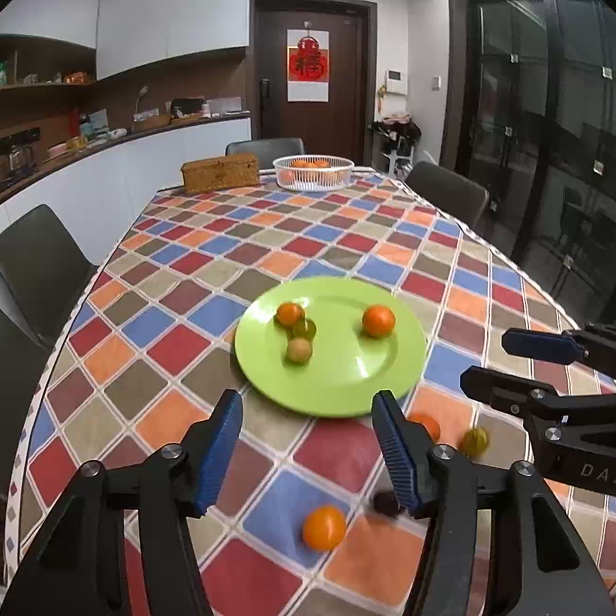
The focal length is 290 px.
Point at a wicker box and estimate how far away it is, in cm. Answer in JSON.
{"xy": [238, 169], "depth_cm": 82.3}
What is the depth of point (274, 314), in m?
0.364
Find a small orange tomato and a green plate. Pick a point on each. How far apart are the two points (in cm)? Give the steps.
Small orange tomato: pixel (290, 313), depth ~ 34.1 cm
Green plate: pixel (351, 364), depth ~ 31.4 cm
Difference across the image ~ 8.8 cm
Depth difference = 34.1 - 31.4 = 2.7 cm
Total distance = sqrt(difference across the image**2 + depth difference**2) = sqrt(8.8**2 + 2.7**2) = 9.2 cm
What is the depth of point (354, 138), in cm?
210.4
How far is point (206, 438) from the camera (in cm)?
8.8
